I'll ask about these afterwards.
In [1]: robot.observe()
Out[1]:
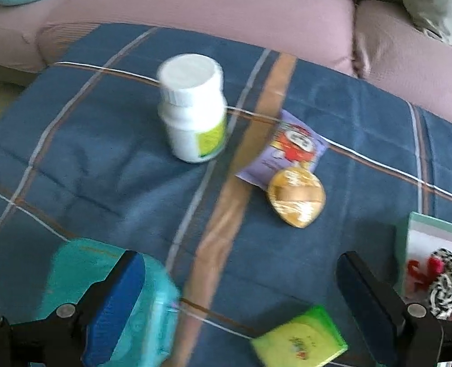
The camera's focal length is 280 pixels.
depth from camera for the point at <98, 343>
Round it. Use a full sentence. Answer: From the viewpoint of this photo, the point at <98, 343> is 0.07 meters away.
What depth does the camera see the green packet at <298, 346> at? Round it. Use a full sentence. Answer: From the lens, the green packet at <298, 346> is about 0.17 meters away.
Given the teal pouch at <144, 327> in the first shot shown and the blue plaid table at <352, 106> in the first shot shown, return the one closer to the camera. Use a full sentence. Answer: Of the teal pouch at <144, 327> in the first shot shown and the blue plaid table at <352, 106> in the first shot shown, the one in front from the camera's view is the teal pouch.
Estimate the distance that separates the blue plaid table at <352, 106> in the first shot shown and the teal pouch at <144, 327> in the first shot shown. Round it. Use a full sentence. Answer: The Euclidean distance from the blue plaid table at <352, 106> in the first shot shown to the teal pouch at <144, 327> in the first shot shown measures 0.33 meters.
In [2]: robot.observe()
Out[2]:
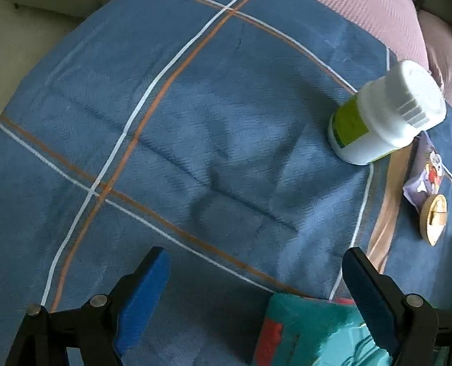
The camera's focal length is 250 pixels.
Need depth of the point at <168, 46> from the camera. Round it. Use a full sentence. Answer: The point at <168, 46> is at a depth of 0.19 meters.
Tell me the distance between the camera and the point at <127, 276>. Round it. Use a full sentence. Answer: In camera coordinates, the point at <127, 276> has a depth of 0.09 meters.
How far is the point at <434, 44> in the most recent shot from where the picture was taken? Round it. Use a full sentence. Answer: The point at <434, 44> in the most recent shot lies at roughly 0.38 meters from the camera.
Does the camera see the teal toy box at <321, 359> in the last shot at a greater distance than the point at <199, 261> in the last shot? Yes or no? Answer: no
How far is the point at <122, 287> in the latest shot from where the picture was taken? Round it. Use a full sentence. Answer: The depth of the point at <122, 287> in the latest shot is 0.08 meters.
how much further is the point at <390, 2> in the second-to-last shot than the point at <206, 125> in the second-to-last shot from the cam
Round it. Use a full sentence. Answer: The point at <390, 2> in the second-to-last shot sits deeper in the scene than the point at <206, 125> in the second-to-last shot, by 0.38 meters.
